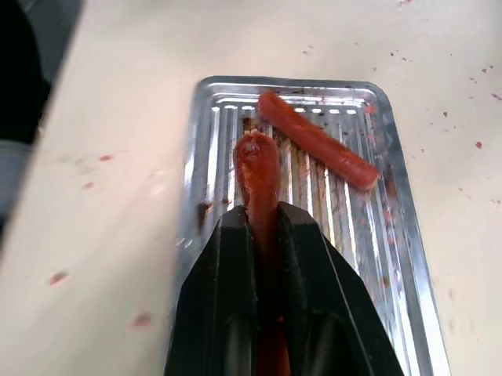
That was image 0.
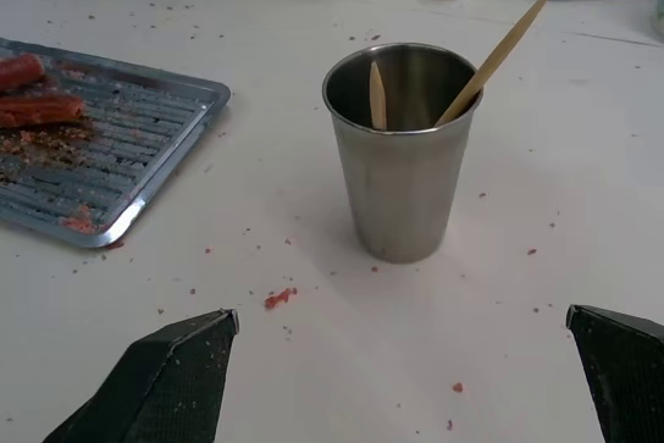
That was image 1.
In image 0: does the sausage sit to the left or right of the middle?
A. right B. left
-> A.
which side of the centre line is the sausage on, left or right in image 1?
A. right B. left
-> B.
